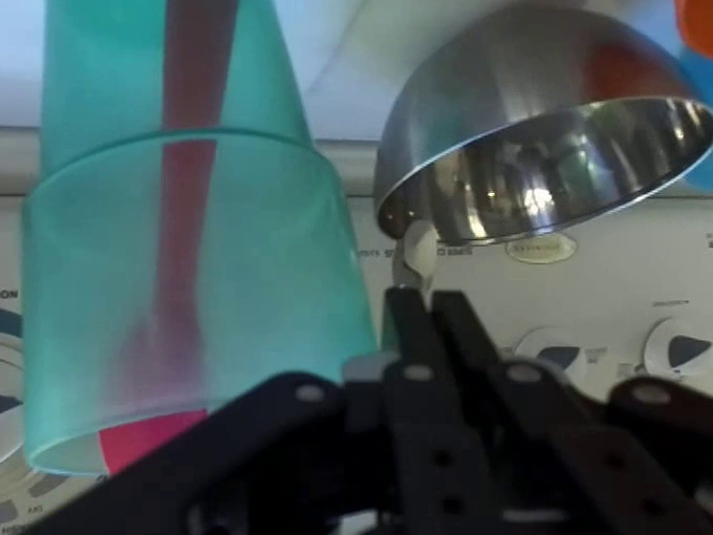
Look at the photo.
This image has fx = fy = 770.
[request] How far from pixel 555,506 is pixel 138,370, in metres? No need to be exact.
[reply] 0.08
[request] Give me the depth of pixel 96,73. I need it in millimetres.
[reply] 182
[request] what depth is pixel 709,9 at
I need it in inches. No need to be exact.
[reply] 10
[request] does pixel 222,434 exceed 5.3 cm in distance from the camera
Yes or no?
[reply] Yes
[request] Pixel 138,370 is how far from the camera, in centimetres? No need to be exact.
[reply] 15
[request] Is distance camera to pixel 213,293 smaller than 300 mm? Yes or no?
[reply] Yes
